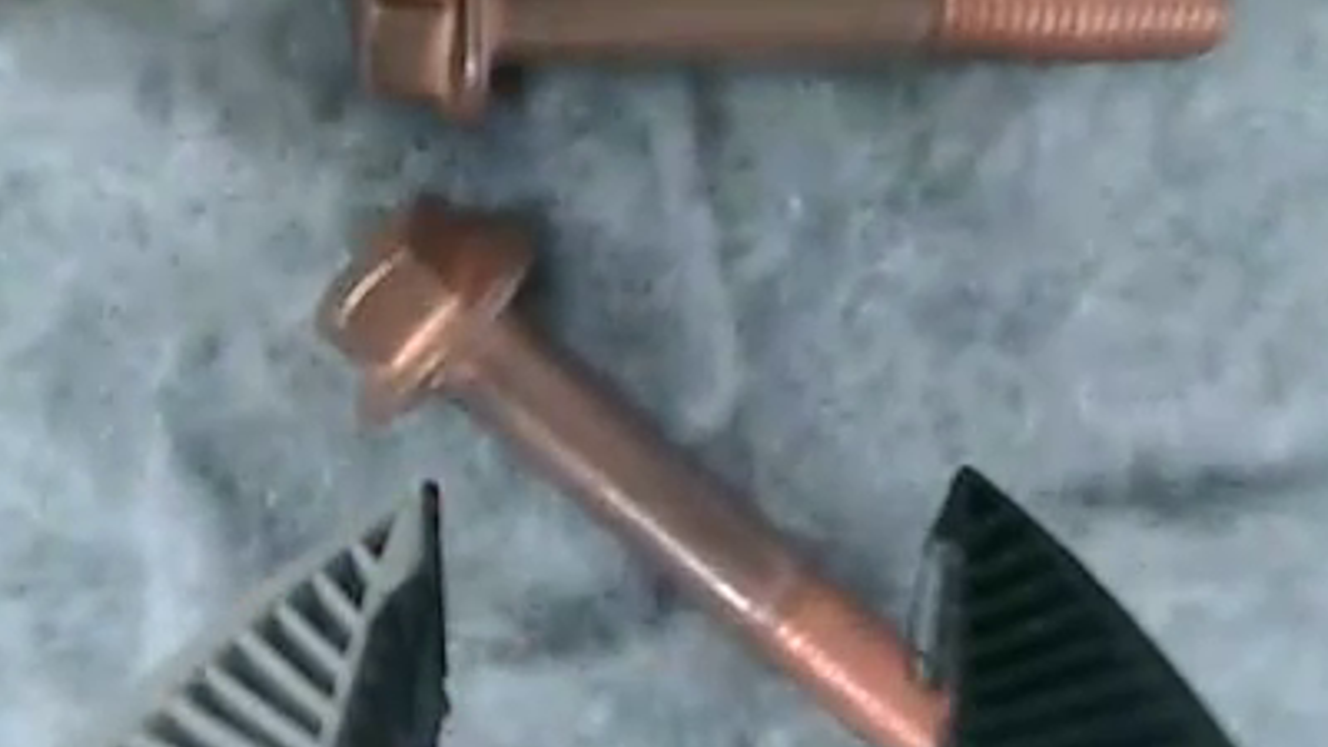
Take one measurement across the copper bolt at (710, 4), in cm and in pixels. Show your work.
Physical span ≈ 8.1 cm
Opposite edges: (356, 4), (1230, 4)
Apparent span = 1230 - 356 = 874 px
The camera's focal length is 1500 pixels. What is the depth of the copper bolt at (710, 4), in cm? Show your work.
Distance = focal length × physical span / apparent span = 1500 × 8.1 / 874 = 13.9 cm
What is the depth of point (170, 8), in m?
0.13
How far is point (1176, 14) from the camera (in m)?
0.14
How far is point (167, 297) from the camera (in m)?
0.14
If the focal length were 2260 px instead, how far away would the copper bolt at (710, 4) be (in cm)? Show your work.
Distance = focal length × physical span / apparent span = 2260 × 8.1 / 874 = 20.9 cm
